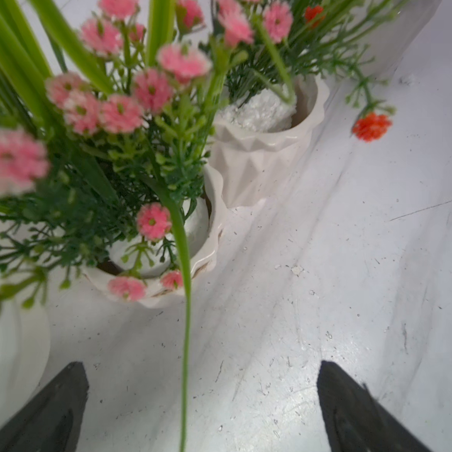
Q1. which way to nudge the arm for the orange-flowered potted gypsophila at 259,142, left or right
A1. right

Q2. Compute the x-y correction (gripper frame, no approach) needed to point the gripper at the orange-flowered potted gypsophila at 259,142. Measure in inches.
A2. right 1.3 / up 2.5

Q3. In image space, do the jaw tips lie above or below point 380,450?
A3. above

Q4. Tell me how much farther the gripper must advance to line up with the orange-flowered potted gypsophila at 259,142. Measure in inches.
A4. 3.3

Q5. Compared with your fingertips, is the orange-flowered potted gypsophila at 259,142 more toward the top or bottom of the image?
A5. top

